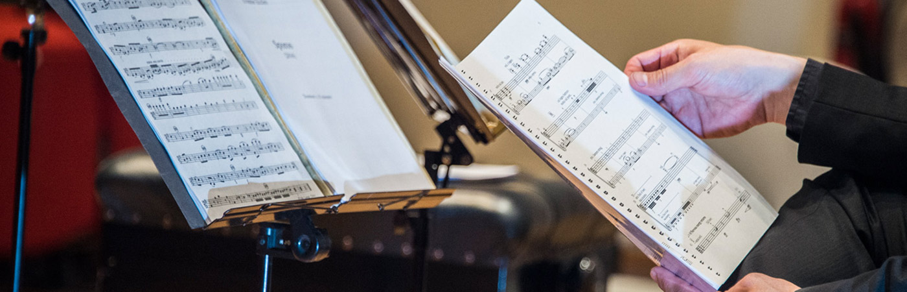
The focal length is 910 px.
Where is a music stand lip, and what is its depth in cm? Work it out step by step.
Pixel: (333, 206)
Opposite edges: (204, 226), (453, 192)
Span in pixels = sqrt((453 - 204)^2 + (226 - 192)^2) = 251 px
True span ≈ 32.0 cm
Distance from the camera = focal length * true span / span in pixels = 910 * 32.0 / 251 = 116.0 cm
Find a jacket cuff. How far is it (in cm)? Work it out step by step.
Pixel: (804, 98)
Opposite edges: (791, 138), (815, 60)
Span in pixels = sqrt((815 - 791)^2 + (138 - 60)^2) = 82 px
True span ≈ 10.6 cm
Distance from the camera = focal length * true span / span in pixels = 910 * 10.6 / 82 = 117.6 cm
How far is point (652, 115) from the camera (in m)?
1.14
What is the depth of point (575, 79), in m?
1.11
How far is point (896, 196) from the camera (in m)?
1.14
